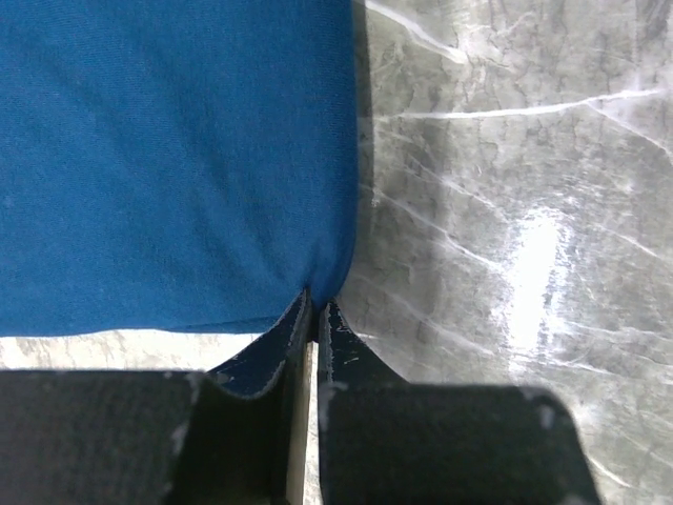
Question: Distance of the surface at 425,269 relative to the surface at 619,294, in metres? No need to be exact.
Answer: 0.06 metres.

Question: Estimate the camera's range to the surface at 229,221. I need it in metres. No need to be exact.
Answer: 0.15 metres.

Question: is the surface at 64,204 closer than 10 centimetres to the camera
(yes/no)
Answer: No.

